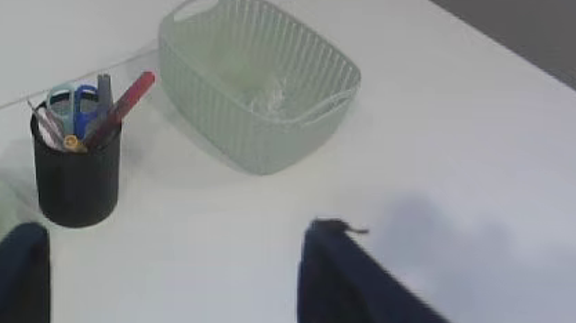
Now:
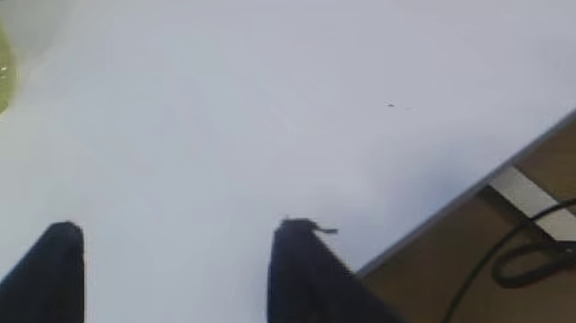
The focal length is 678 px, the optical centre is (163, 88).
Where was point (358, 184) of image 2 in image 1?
out of view
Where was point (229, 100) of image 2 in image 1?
out of view
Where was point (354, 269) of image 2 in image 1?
on the gripper
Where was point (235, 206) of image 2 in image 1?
out of view
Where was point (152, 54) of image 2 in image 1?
out of view
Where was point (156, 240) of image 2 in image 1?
out of view
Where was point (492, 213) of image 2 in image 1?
out of view
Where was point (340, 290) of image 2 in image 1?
on the gripper
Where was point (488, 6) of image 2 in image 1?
out of view
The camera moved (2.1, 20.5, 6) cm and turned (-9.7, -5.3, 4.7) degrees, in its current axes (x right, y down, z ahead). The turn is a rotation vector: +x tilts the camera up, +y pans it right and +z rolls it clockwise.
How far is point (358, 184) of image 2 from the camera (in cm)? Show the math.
Match in image 1: out of view, so can't triangulate
Depth ≈ 40.1 cm
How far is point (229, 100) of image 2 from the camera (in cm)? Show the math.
Match in image 1: out of view, so can't triangulate
Depth ≈ 44.6 cm
